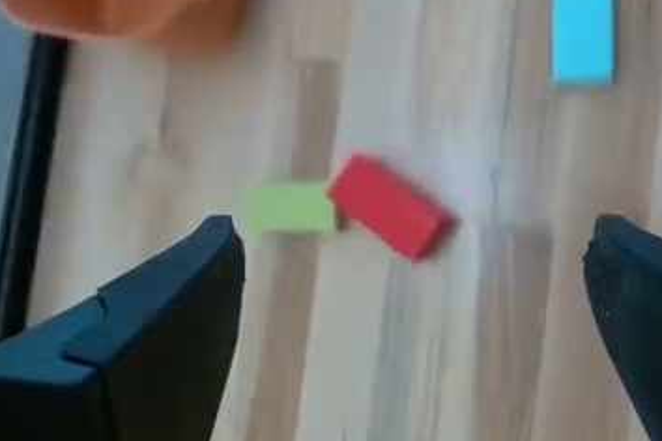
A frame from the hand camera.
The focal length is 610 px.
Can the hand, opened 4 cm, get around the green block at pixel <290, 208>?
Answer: yes
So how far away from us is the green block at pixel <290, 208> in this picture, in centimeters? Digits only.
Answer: 35.6
